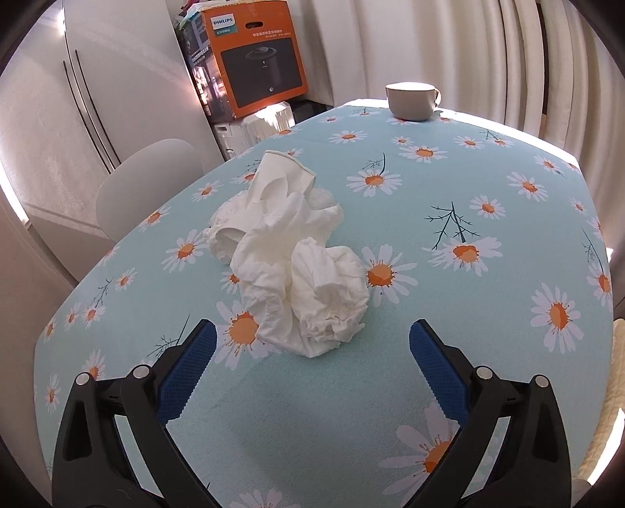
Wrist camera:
By my estimate, point column 500, row 201 is 19.4 cm from the camera.
The picture puts point column 375, row 367 at a depth of 12.6 cm.
Looking at point column 279, row 423 and point column 178, row 384, the one further back is point column 279, row 423.
By my estimate, point column 230, row 355 is 14.9 cm from the camera.
